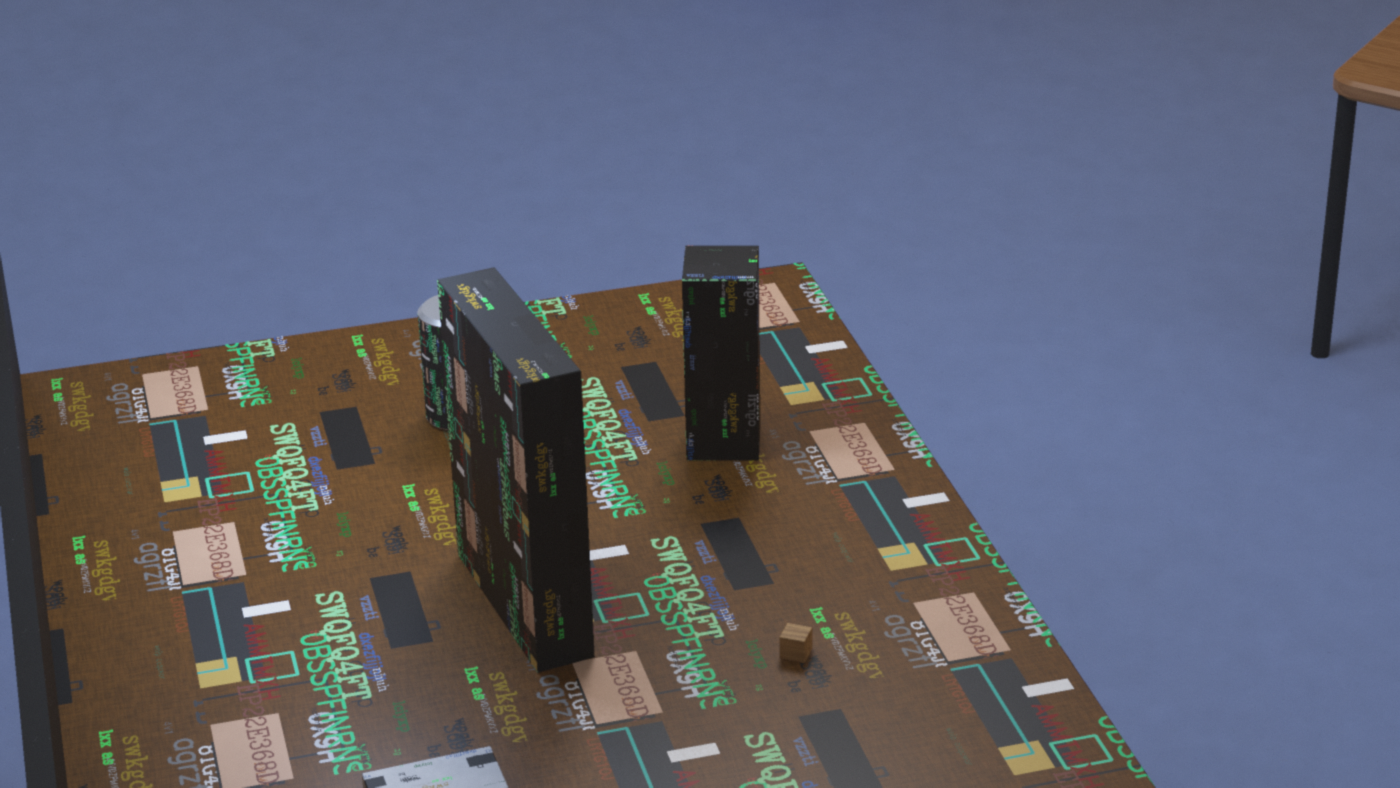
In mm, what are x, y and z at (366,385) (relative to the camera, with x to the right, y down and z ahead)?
(-333, -8, 2723)

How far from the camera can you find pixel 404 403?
269.0cm

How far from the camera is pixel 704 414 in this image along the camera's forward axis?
2560 millimetres

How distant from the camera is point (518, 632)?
2.321 metres

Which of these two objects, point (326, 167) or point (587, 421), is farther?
point (326, 167)

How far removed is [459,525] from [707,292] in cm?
31.2

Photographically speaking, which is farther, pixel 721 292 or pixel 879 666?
pixel 721 292

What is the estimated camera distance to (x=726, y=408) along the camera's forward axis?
2.556 meters

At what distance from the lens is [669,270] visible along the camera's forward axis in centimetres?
445.4

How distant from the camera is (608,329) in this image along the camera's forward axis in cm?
281.4

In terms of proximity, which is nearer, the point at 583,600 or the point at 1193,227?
the point at 583,600

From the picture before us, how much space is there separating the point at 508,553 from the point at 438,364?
1.174ft

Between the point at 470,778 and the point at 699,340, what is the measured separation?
1.814ft

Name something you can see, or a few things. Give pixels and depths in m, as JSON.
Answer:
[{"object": "cube", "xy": [795, 642], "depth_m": 2.292}]

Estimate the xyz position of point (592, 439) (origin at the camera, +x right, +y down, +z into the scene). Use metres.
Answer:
(-0.103, 0.044, 2.624)

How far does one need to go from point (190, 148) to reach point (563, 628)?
110.61 inches

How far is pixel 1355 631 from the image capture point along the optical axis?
11.609 ft

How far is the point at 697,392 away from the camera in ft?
8.360
